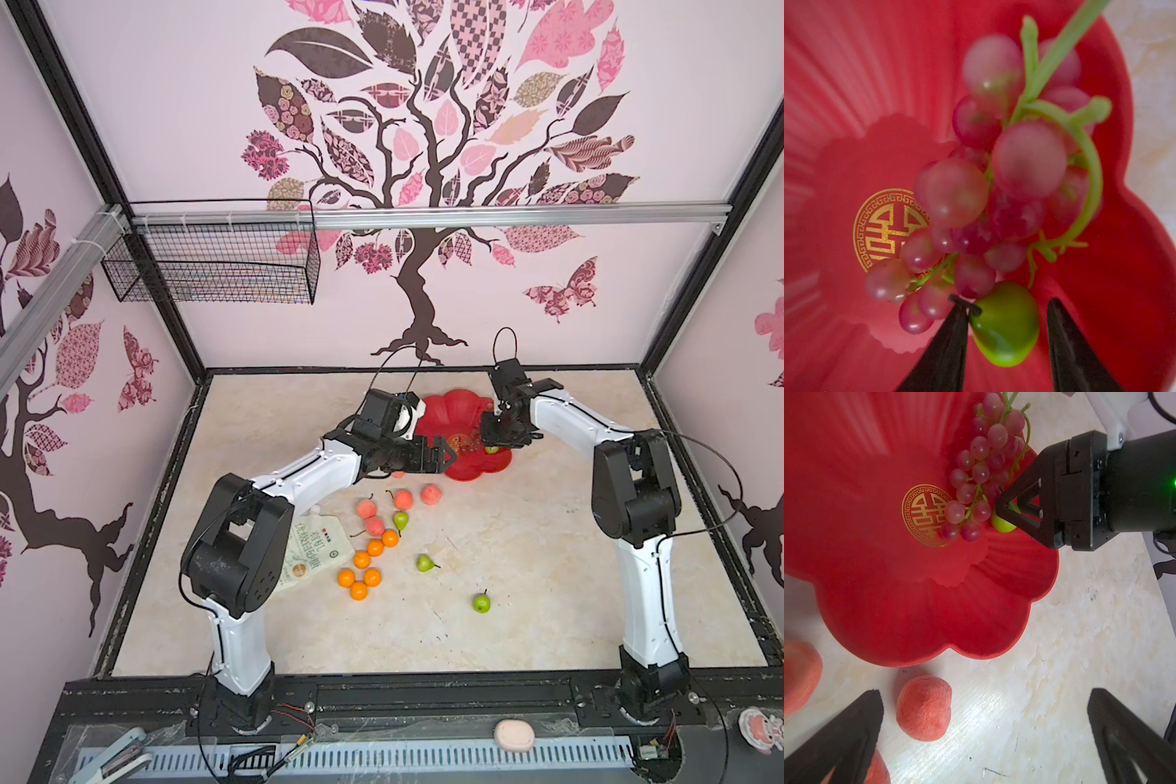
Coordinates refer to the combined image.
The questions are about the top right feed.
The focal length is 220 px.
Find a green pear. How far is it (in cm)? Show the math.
Location: (1006, 326)
Endpoints: (984, 296), (1030, 352)
Span in pixels = √((1030 - 984)² + (352 - 296)²) = 72 px
True span ≈ 2.9 cm
Distance = focal length · true span / span in pixels = 220 · 2.9 / 72 = 8.9 cm
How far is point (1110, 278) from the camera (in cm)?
8.3
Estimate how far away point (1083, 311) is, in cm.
9.2
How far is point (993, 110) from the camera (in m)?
0.06
